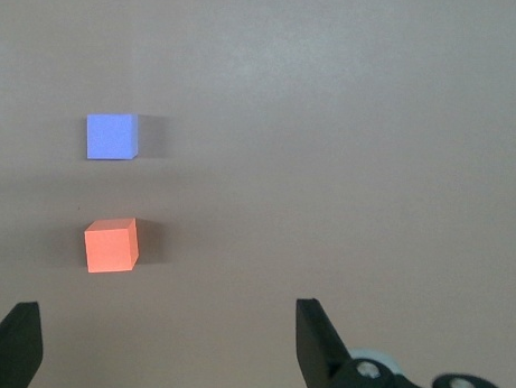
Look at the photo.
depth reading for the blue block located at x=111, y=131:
58.8 centimetres.
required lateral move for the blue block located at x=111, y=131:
Left.
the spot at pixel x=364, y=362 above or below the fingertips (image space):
Below.
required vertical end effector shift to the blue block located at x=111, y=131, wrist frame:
Up 3.5 centimetres.
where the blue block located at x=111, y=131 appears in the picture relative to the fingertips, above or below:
Above.
